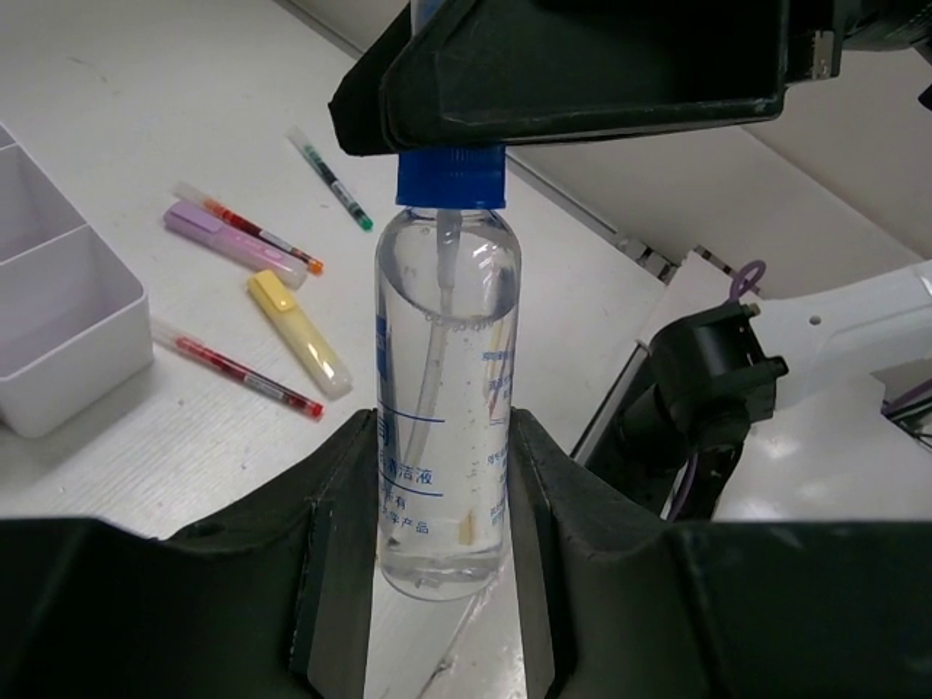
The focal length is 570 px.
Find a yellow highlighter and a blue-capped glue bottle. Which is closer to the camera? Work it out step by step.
Yellow highlighter: pixel (277, 302), depth ≈ 43.6 cm
Blue-capped glue bottle: pixel (447, 255), depth ≈ 11.9 cm
Compare the depths: 11.9 < 43.6
Closer to the camera: blue-capped glue bottle
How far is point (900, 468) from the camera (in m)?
0.58
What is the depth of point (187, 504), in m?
0.35
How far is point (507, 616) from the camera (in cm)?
37.5
